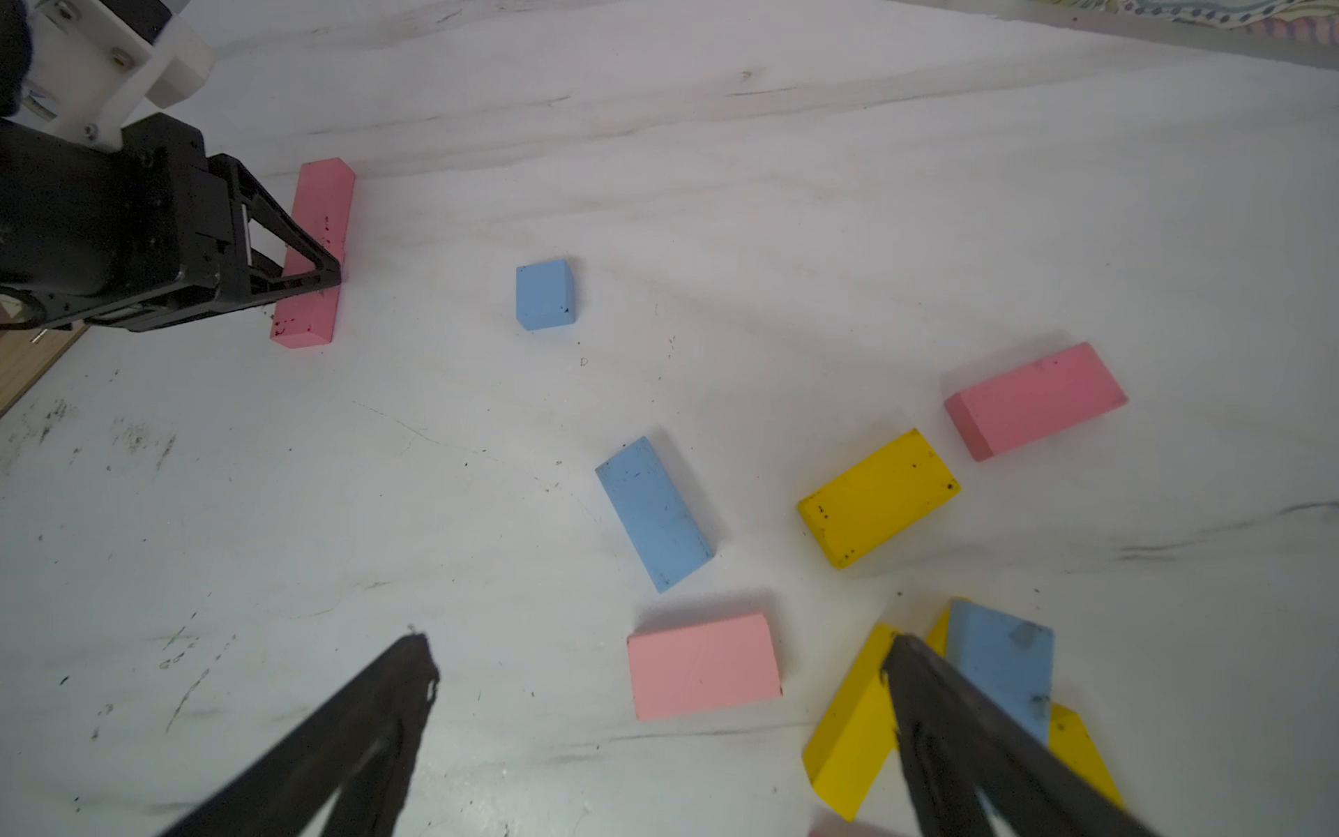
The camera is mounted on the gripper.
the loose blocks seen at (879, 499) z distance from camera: 20.0 cm.
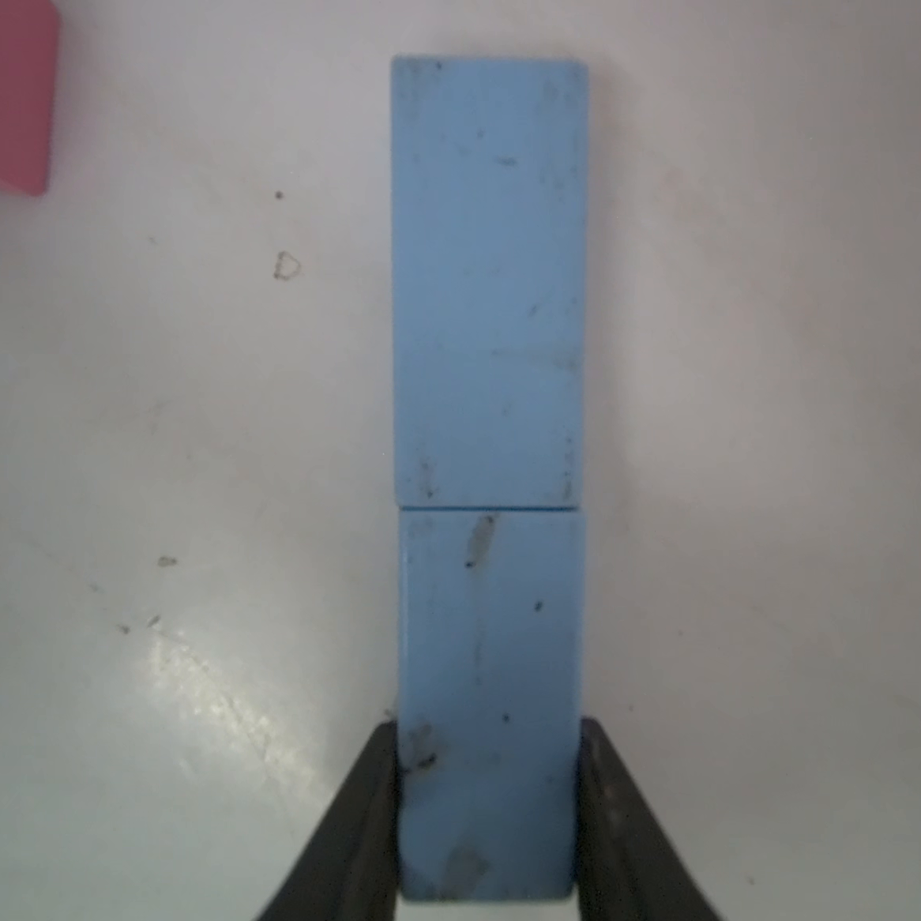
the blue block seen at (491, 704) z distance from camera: 8.3 cm.
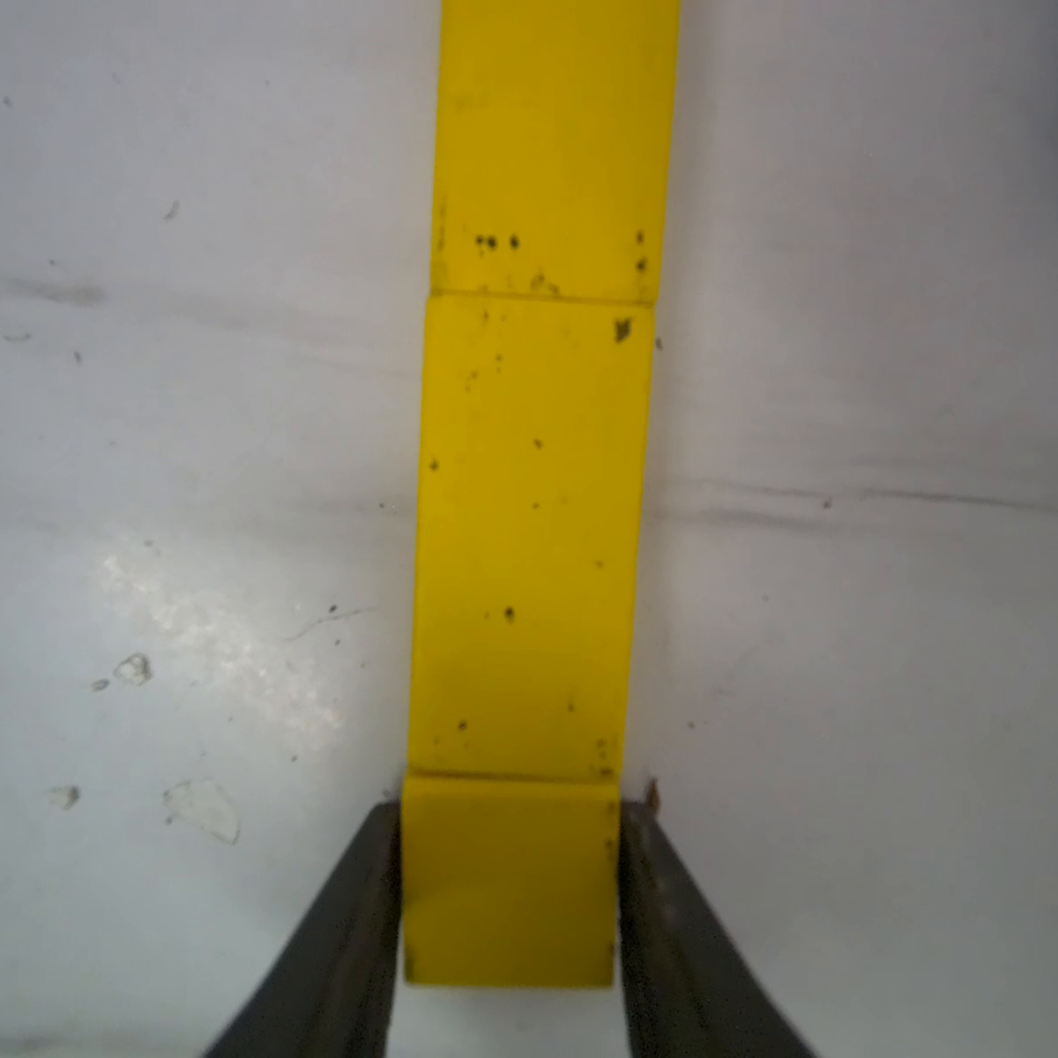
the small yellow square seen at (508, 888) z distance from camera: 8.3 cm.
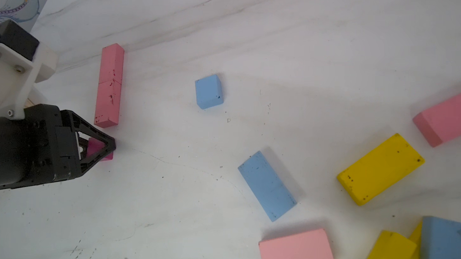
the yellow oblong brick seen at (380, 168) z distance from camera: 18.1 cm.
